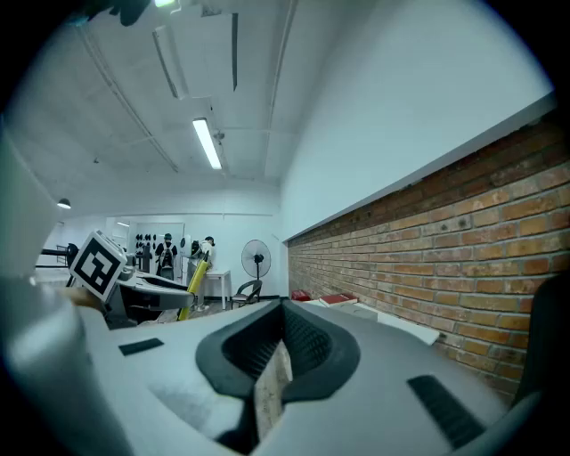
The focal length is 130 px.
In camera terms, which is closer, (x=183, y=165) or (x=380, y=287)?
(x=380, y=287)

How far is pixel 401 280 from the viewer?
21.36 inches

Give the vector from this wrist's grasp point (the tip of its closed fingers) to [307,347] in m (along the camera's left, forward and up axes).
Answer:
(-0.022, -0.034, -0.026)

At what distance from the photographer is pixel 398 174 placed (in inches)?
18.01

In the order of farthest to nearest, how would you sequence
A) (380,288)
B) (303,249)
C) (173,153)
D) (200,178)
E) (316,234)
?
(200,178) > (173,153) > (303,249) > (316,234) > (380,288)

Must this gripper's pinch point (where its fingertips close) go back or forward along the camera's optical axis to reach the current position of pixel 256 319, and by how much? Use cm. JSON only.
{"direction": "back", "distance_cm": 2.7}

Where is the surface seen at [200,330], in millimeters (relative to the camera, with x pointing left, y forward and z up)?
(46, 56, -56)

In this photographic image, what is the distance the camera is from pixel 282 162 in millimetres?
2837

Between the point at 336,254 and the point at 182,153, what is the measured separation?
3600 millimetres

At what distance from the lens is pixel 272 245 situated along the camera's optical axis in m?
3.130

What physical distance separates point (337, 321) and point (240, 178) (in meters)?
3.744

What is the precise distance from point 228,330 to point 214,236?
3.303m

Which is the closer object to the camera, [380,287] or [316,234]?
[380,287]

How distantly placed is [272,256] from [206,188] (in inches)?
95.70

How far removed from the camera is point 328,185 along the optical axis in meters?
1.085

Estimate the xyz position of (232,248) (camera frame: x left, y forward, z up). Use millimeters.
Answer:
(1227, 2953, -448)

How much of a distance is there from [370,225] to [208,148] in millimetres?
2494

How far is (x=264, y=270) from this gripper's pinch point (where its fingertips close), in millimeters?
2712

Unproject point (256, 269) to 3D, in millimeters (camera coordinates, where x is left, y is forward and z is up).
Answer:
(572, 2613, -805)

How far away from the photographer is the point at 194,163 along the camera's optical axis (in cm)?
273.1

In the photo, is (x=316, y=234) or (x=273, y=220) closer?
(x=316, y=234)

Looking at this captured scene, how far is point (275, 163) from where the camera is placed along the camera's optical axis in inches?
112.89

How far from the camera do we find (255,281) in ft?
7.398

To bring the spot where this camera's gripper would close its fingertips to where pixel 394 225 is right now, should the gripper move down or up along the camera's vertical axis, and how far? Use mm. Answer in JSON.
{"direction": "up", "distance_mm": 73}

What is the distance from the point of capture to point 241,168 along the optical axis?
3028 mm

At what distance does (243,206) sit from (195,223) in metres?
1.263

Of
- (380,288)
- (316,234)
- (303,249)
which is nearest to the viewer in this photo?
(380,288)
